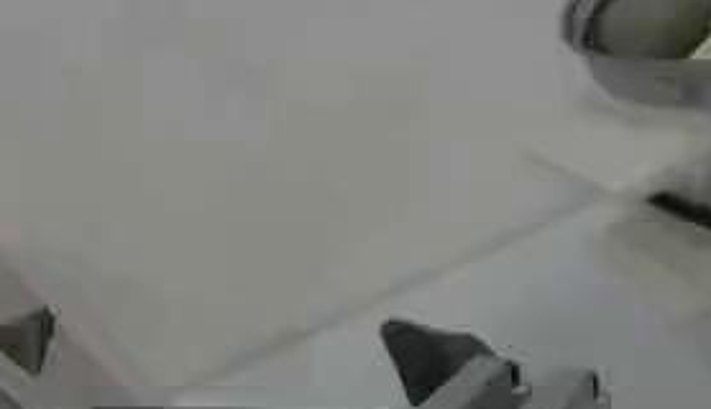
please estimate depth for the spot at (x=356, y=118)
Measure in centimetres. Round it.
about 70 cm
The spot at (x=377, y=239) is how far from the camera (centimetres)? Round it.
about 73 cm
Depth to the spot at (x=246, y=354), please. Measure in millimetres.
about 760 mm
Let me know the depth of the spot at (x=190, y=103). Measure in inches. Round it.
about 27 in
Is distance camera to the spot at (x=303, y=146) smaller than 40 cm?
no
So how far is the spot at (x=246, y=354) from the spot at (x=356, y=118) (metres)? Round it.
about 0.23 m
